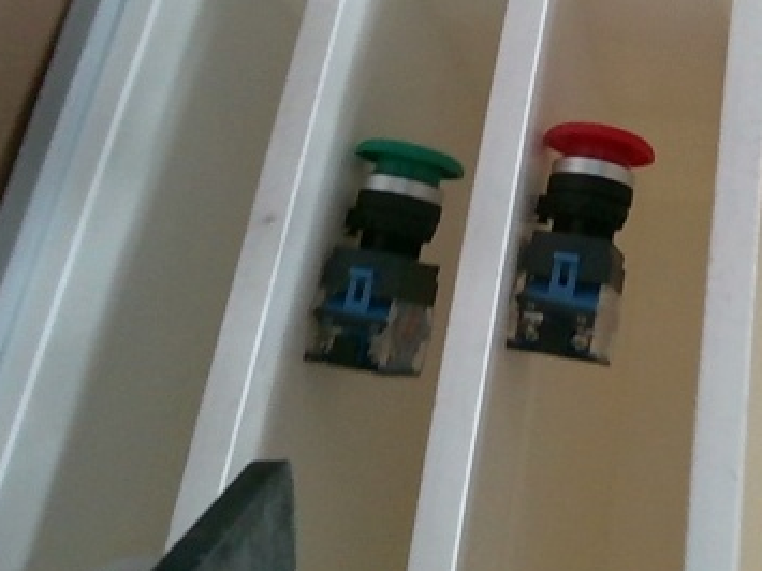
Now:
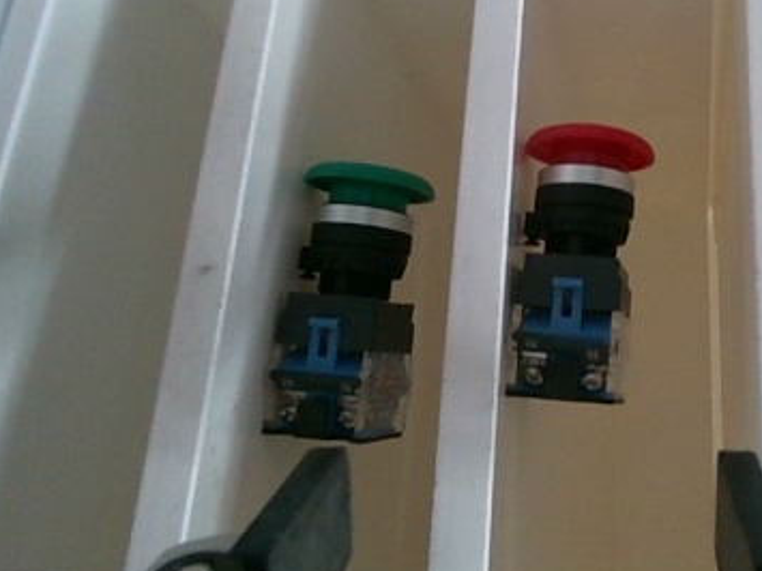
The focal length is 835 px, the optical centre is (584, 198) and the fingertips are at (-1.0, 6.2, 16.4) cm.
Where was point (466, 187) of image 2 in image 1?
[482, 171]
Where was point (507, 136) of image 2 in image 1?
[520, 131]
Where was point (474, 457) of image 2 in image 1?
[468, 398]
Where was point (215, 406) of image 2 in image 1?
[268, 332]
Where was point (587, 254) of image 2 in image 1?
[585, 234]
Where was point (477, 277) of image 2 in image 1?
[484, 247]
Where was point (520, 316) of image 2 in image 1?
[524, 282]
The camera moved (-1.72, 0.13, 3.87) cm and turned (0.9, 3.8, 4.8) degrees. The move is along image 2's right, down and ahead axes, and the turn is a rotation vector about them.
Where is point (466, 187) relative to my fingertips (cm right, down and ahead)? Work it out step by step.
Match in image 1: (482, 171)
Lens distortion: small
Corrected for the turn = (482, 171) rotated by (-0.9, -3.8, -4.8) degrees = (424, 195)
Shift in x = 424 - 466 = -42 px
Pixels from centre = 424 - 584 = -160 px
Depth = (focal length × move right - pixels from centre × move ahead) / shift = (835 × (-1.72) - (-160) × 3.87) / (-42) = (-1436.2 - (-619.2)) / (-42) = -817 / (-42) = 19.5 cm
Right of the camera = (x - centre x) × depth / focal length = (466 - 584) × 19.5 / 835 = -2.8 cm
Down from the camera = (y - centre y) × depth / focal length = (187 - 198) × 19.5 / 835 = -0.3 cm
Offset = (right, down, depth) - fingertips = (-2.8, -0.3, 19.5) - (-1.0, 6.2, 16.4) = (-1.8, -6.5, 3.1) cm
Between the fingers? no
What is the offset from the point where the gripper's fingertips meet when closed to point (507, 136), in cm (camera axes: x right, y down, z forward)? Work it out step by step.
Match in image 1: (520, 131)
Lens distortion: small
Corrected for the turn = (520, 131) rotated by (-0.9, -3.8, -4.8) degrees = (459, 152)
Shift in x = 459 - 507 = -48 px
Pixels from centre = 459 - 584 = -125 px
Depth = (focal length × move right - pixels from centre × move ahead) / shift = (835 × (-1.72) - (-125) × 3.87) / (-48) = (-1436.2 - (-483.75)) / (-48) = -952.45 / (-48) = 19.8 cm
Right of the camera = (x - centre x) × depth / focal length = (507 - 584) × 19.8 / 835 = -1.8 cm
Down from the camera = (y - centre y) × depth / focal length = (136 - 198) × 19.8 / 835 = -1.5 cm
Offset = (right, down, depth) - fingertips = (-1.8, -1.5, 19.8) - (-1.0, 6.2, 16.4) = (-0.8, -7.7, 3.4) cm
Between the fingers? no
